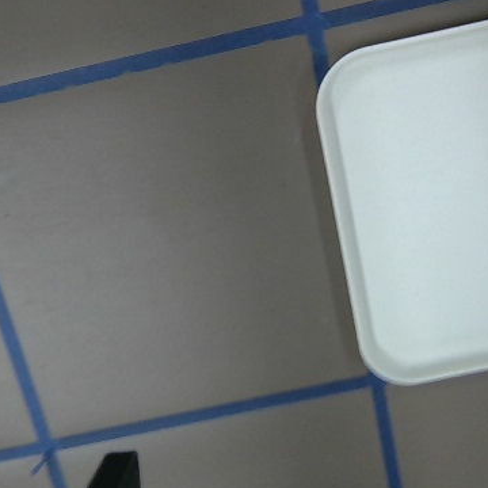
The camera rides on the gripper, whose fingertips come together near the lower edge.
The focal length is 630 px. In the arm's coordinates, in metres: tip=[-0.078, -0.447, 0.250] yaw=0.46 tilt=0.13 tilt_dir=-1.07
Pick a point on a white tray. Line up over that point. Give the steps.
White tray: pixel (481, 263)
Spot straight below the gripper: (298, 239)
Offset right in the image ≈ 0.122 m
Offset up in the image ≈ -0.018 m
Image right, in the arm's axes = (cos(yaw), sin(yaw)) = (cos(0.46), sin(0.46)) = (0.896, 0.444)
Image up, in the arm's axes = (-sin(yaw), cos(yaw)) = (-0.444, 0.896)
Move = offset right · image right + offset up · image up = 0.122 · (0.896, 0.444) + (-0.018) · (-0.444, 0.896) = (0.117, 0.038) m
New position = tip + move = (-0.078, -0.447) + (0.117, 0.038) = (0.039, -0.409) m
Distance to move = √(0.117² + 0.038²) = 0.123 m
Lined up to begin with (within 0.02 m)? 0.123 ≥ 0.02, so no
